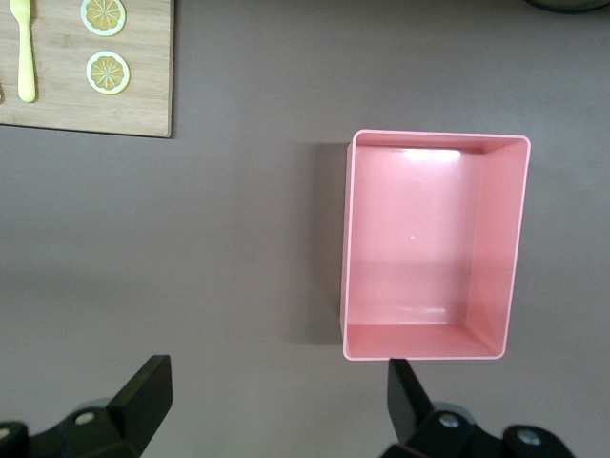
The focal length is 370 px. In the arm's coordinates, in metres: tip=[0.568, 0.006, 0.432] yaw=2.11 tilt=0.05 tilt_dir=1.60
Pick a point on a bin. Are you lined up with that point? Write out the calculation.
Bin: pixel (348, 239)
Where the gripper would land: (286, 230)
Offset right in the picture ~ 0.085 m
Offset up in the picture ~ -0.003 m
Picture right, in the arm's axes = (cos(yaw), sin(yaw)) = (cos(2.11), sin(2.11)) = (-0.513, 0.858)
Picture up, in the arm's axes = (-sin(yaw), cos(yaw)) = (-0.858, -0.513)
Move = offset right * picture right + offset up * picture up = 0.085 * (-0.513, 0.858) + (-0.003) * (-0.858, -0.513) = (-0.041, 0.074) m
Goal = tip + move = (0.568, 0.006) + (-0.041, 0.074) = (0.527, 0.080) m
Distance to move = sqrt((-0.041)**2 + 0.074**2) = 0.085 m
Lined up (within 0.02 m)? 0.085 >= 0.02, so no
